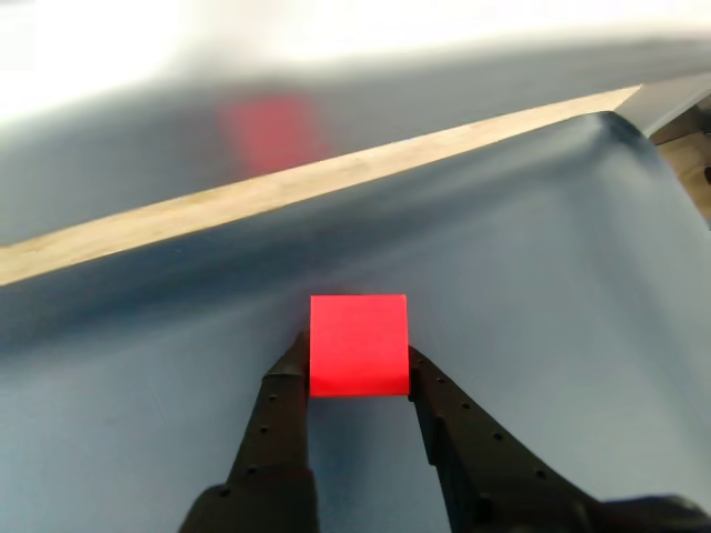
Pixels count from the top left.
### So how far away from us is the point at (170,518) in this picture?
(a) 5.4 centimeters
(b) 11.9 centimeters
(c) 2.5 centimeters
(b) 11.9 centimeters

